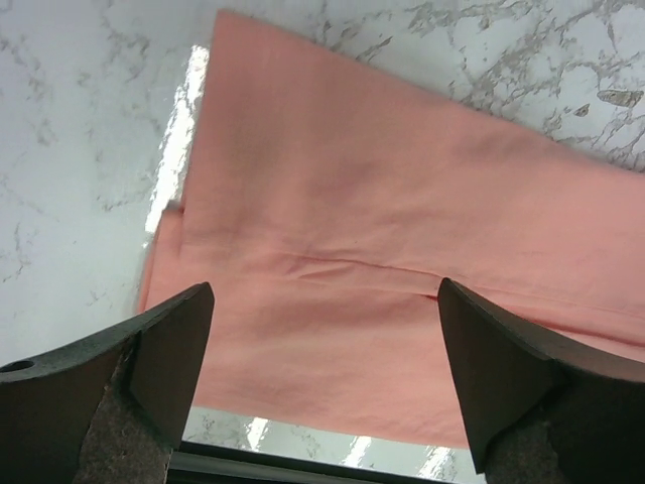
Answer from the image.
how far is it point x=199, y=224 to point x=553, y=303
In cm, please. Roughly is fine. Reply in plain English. Between point x=199, y=224 and point x=553, y=303, the distance is 23 centimeters.
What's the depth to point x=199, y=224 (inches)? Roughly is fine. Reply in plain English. From the lens, point x=199, y=224 is about 8 inches away.
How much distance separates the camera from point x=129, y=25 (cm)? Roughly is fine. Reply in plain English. Point x=129, y=25 sits 17 centimeters from the camera.
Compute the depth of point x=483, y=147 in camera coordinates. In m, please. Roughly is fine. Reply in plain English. In camera coordinates, point x=483, y=147 has a depth of 0.21 meters.
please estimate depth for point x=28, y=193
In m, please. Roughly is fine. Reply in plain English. Relative to the camera, point x=28, y=193 sits at a depth of 0.19 meters.
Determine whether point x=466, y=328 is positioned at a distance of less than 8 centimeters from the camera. No
